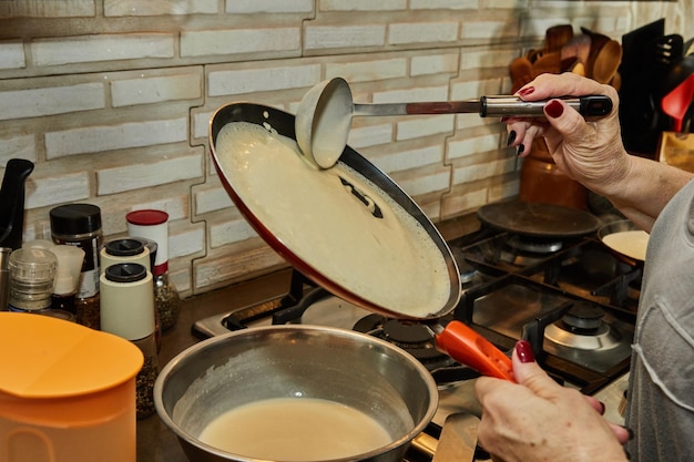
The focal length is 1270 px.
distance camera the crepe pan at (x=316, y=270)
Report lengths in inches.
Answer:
44.3 in
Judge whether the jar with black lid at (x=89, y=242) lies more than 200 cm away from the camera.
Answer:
no
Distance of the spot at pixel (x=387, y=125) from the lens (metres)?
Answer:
1.823 m
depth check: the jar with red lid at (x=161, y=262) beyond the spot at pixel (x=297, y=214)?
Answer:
yes
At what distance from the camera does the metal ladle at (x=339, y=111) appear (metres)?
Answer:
1.346 m
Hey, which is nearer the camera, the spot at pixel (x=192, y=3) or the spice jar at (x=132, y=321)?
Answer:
the spice jar at (x=132, y=321)
